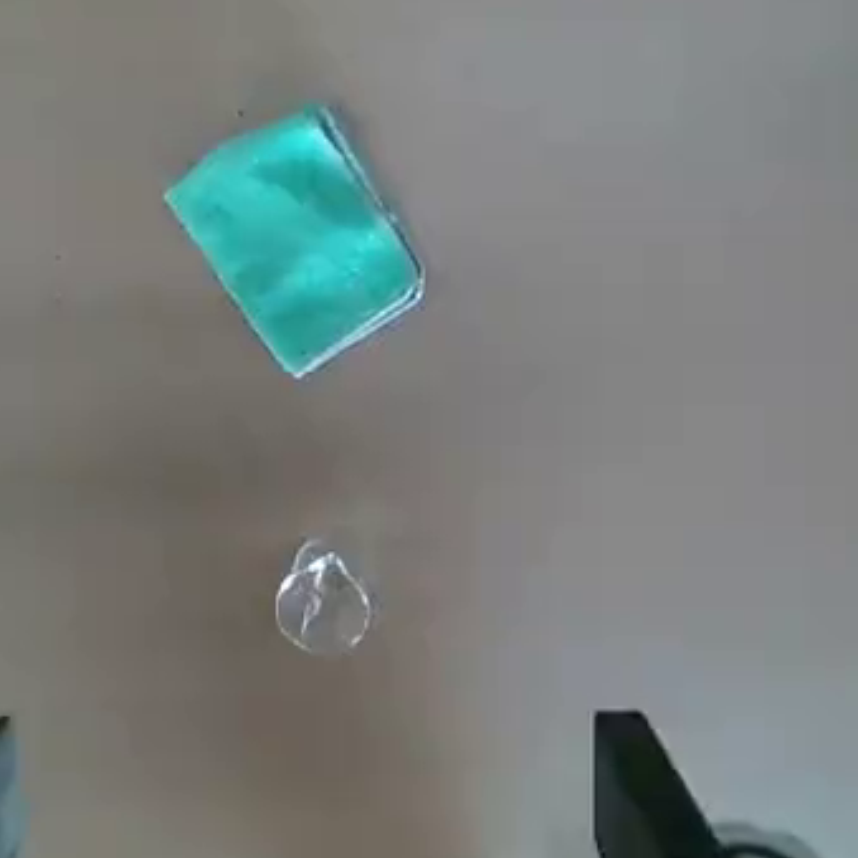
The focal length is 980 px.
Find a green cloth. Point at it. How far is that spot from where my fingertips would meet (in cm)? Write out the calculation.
Where the fingertips would meet: pixel (314, 719), depth ≈ 15.6 cm
Green cloth: pixel (299, 239), depth ≈ 62.1 cm
Ahead = object depth - fingertip depth = 62.1 - 15.6 = 46.5 cm
Right of the fingertips ≈ -3.4 cm
Down from the fingertips ≈ -14.1 cm
Straight-line distance = sqrt(ahead^2 + right^2 + down^2) = sqrt(46.5^2 + (-3.4)^2 + (-14.1)^2) = 48.7 cm
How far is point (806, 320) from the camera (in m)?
0.628
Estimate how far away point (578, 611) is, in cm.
67.9
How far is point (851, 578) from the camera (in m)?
0.663
